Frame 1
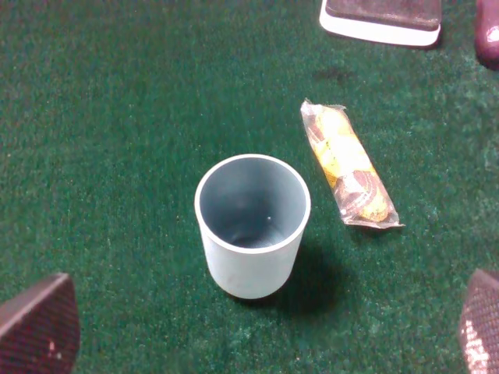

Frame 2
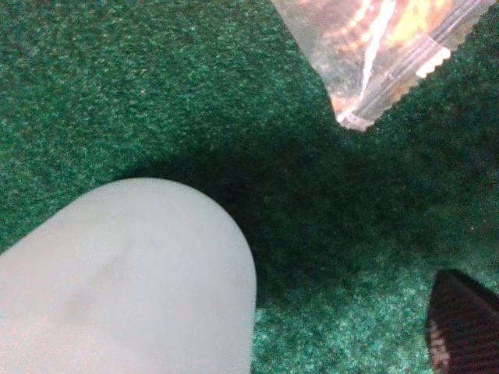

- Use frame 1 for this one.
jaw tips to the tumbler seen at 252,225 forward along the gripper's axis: 0.238 m
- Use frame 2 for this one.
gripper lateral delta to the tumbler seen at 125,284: left 0.028 m
